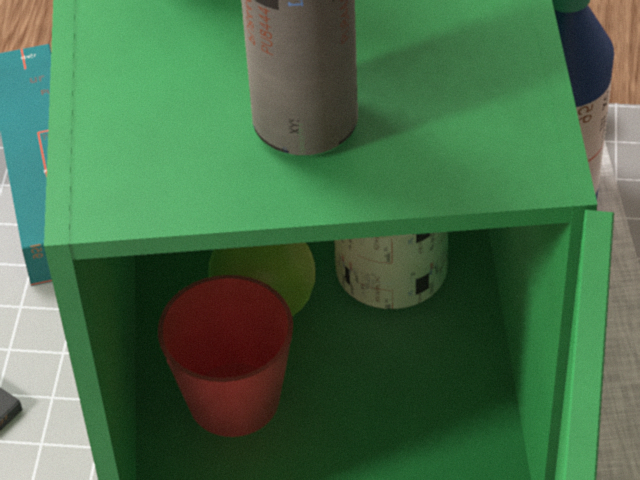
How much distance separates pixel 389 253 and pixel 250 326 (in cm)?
10.0

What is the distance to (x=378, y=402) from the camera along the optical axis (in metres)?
1.17

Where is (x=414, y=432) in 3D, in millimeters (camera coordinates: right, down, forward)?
(59, 121, 1156)

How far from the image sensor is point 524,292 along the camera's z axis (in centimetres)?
109.4

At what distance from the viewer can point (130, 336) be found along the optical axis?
1177 millimetres

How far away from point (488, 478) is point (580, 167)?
29.4 centimetres

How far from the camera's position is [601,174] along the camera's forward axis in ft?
4.29

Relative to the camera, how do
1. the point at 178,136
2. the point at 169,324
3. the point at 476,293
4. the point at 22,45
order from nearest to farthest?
1. the point at 178,136
2. the point at 169,324
3. the point at 476,293
4. the point at 22,45

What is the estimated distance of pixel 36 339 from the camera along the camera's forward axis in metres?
1.23

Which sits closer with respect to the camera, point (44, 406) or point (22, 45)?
point (44, 406)

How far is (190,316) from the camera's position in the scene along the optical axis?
115.2cm

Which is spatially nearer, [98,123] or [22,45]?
[98,123]

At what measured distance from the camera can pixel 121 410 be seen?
3.547 ft

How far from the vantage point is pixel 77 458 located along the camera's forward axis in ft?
3.84

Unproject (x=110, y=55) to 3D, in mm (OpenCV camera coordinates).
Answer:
(-110, -97, 966)

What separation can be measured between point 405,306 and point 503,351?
0.234ft

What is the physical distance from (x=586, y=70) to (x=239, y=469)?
334 millimetres

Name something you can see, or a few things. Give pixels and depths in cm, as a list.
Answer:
- cup [226, 346]: 118.2 cm
